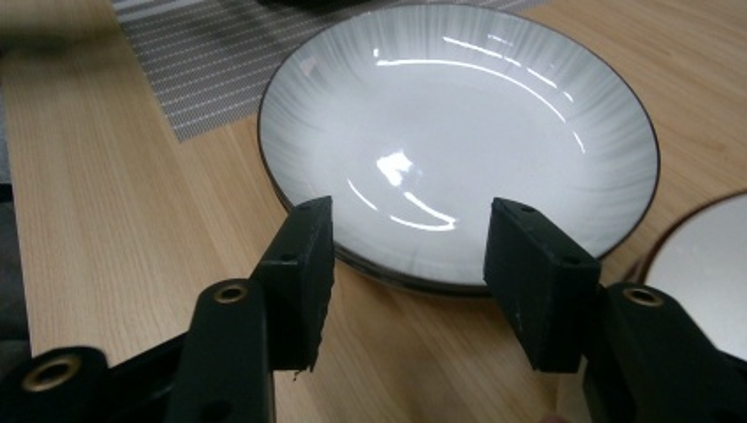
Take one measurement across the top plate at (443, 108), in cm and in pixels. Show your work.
Actual size: about 17.1 cm
Edges: (261, 149), (656, 149)
Size in the image = 656 - 261 = 395 px
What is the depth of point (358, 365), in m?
0.152
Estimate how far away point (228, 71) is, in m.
0.260
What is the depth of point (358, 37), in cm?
22.0
